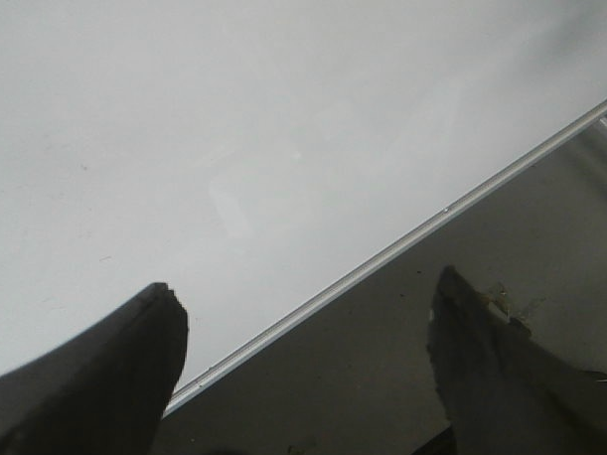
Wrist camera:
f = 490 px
the frame strip @ (405,246) observed depth - 47.5 cm.
point (20,138) observed depth - 27.8 cm.
point (247,447) observed depth - 108.3 cm.
